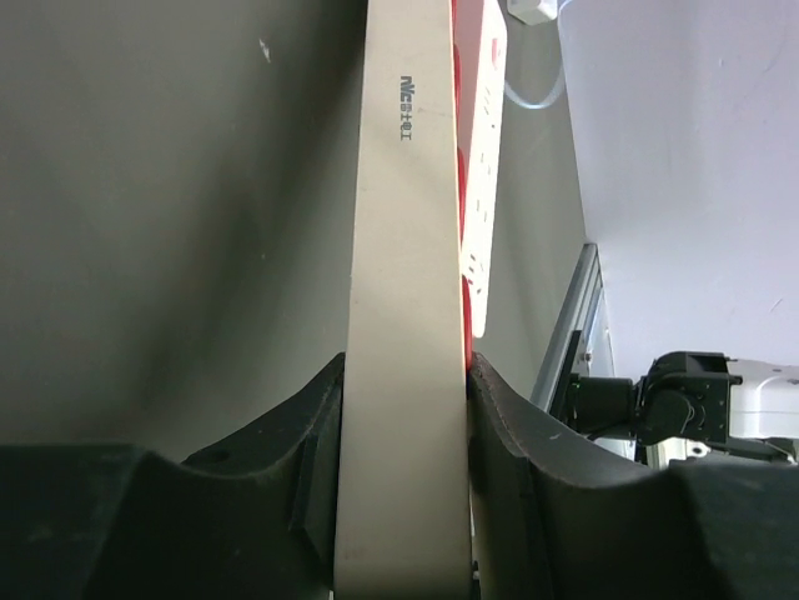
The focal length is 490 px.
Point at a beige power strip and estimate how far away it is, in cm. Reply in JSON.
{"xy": [403, 543], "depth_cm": 9.6}
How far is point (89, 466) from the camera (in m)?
0.034
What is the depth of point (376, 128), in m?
0.144
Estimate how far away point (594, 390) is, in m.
0.493
